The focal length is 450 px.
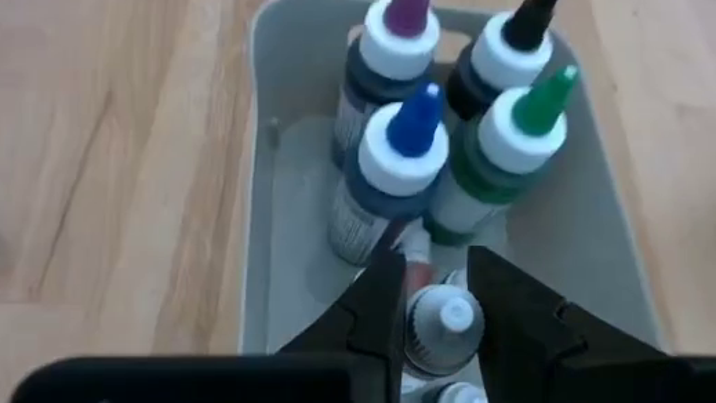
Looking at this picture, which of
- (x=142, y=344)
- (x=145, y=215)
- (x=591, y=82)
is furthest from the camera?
(x=591, y=82)

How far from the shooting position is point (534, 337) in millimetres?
64

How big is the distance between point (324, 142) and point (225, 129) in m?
0.053

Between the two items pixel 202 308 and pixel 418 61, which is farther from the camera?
pixel 202 308

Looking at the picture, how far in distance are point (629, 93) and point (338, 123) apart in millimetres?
216

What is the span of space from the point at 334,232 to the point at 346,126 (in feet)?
0.157

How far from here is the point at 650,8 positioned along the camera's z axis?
0.329 m

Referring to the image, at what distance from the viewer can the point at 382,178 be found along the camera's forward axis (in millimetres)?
139

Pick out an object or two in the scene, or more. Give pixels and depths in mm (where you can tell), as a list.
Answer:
- grey tray (269, 199)
- small white-capped food coloring bottle (440, 326): 83 mm

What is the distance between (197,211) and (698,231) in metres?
0.287

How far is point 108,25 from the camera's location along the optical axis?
25.7 centimetres

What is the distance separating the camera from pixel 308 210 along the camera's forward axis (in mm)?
228

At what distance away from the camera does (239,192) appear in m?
0.229

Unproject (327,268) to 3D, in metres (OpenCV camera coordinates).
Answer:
(-0.014, 0.032, 0.218)

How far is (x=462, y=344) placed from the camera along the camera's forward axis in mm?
83

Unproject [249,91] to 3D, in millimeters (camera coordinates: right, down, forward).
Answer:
(-60, -61, 253)

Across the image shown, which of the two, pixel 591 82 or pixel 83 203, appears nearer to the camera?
pixel 83 203

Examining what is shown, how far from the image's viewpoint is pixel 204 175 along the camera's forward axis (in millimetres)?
230
